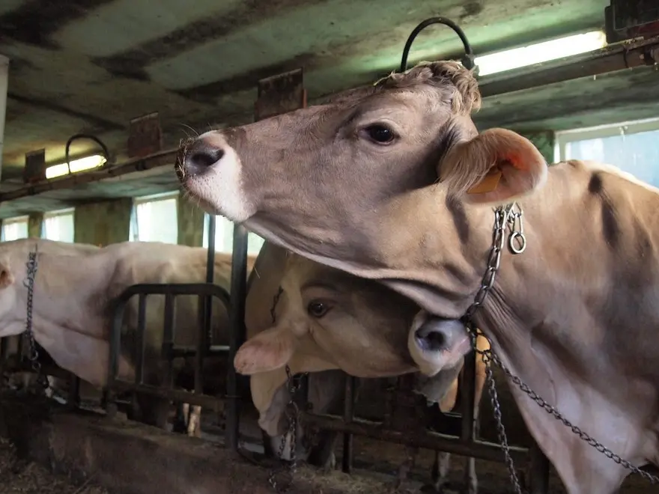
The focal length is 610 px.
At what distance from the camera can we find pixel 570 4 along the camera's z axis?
3826mm

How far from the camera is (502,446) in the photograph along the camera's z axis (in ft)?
6.19

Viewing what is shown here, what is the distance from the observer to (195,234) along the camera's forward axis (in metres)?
9.98

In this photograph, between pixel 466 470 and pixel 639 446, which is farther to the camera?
pixel 466 470

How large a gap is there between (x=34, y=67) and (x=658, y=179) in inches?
236

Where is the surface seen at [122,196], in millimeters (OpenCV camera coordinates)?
(-3788, -925, 11205)

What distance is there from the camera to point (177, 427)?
4.03 m

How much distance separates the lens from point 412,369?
2.28 meters

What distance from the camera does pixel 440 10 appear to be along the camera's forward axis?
13.0ft

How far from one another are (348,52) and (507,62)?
5.13 ft

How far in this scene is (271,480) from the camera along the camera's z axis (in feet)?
7.70

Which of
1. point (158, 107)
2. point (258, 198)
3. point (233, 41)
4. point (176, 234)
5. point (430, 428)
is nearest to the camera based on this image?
point (258, 198)

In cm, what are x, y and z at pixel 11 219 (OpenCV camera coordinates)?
(-765, -66, 1479)

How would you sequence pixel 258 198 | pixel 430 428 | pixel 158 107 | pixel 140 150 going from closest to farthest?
pixel 258 198, pixel 430 428, pixel 140 150, pixel 158 107

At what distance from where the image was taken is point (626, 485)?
3659 millimetres

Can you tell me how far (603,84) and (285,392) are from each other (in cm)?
385

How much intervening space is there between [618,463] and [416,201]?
0.95 m

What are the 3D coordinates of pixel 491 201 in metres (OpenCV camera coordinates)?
(0.40, -0.11, 1.49)

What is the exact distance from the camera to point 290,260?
2.81 meters

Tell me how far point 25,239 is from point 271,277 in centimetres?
201

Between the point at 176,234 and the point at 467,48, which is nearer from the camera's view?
the point at 467,48

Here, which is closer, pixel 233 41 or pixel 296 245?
pixel 296 245

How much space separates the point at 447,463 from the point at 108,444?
1894 millimetres
